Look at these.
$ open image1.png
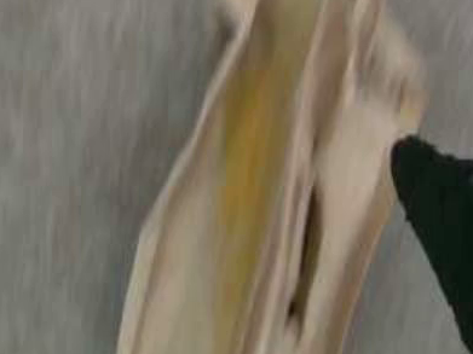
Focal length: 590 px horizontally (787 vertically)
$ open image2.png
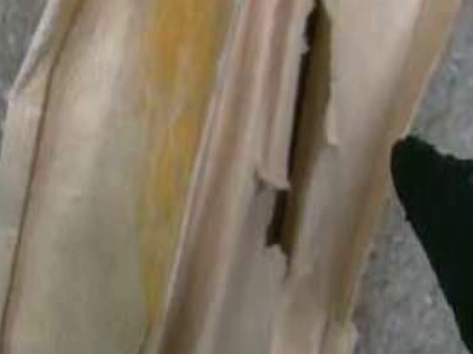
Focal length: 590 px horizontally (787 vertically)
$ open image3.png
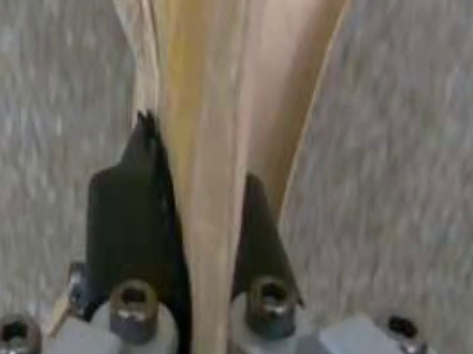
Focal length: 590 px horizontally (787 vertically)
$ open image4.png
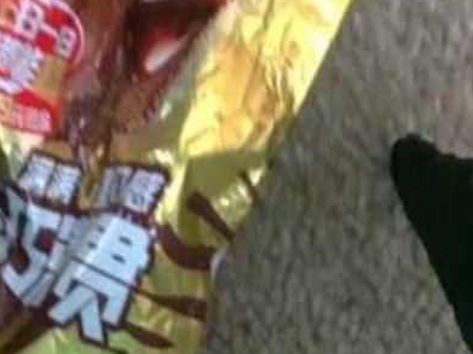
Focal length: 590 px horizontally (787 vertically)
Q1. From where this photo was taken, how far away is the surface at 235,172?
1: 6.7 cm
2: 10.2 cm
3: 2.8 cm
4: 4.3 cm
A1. 2: 10.2 cm

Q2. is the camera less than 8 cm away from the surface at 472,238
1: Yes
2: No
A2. 2: No

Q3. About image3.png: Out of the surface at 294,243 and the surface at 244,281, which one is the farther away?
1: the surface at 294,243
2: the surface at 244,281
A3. 1: the surface at 294,243

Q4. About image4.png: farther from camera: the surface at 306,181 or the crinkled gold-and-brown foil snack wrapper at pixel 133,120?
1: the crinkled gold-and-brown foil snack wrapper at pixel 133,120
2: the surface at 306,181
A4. 2: the surface at 306,181

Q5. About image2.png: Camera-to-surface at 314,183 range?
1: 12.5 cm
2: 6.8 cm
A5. 1: 12.5 cm

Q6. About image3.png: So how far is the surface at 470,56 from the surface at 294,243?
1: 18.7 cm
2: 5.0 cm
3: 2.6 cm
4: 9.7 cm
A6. 2: 5.0 cm

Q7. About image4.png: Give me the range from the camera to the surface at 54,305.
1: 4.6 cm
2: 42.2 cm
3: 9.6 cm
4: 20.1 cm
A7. 3: 9.6 cm

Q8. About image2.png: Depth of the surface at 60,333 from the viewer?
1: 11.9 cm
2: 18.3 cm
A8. 1: 11.9 cm

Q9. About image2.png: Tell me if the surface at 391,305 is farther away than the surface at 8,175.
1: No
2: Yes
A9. 2: Yes

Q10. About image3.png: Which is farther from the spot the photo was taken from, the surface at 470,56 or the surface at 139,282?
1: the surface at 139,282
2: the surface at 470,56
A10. 2: the surface at 470,56

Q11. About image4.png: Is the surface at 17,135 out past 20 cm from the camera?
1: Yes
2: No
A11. 2: No

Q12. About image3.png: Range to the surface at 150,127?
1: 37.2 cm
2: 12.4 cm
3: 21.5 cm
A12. 2: 12.4 cm

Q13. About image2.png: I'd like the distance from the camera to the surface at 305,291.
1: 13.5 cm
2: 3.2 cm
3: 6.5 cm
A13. 1: 13.5 cm

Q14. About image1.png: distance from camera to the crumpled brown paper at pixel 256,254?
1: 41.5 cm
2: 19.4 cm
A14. 2: 19.4 cm

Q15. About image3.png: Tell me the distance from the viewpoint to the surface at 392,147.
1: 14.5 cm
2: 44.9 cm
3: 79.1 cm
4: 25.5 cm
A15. 1: 14.5 cm

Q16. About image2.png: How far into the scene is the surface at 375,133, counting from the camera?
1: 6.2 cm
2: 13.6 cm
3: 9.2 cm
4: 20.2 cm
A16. 2: 13.6 cm

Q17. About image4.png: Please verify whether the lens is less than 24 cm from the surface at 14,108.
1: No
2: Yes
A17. 2: Yes

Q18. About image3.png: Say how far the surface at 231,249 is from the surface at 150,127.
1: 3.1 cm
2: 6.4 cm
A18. 1: 3.1 cm

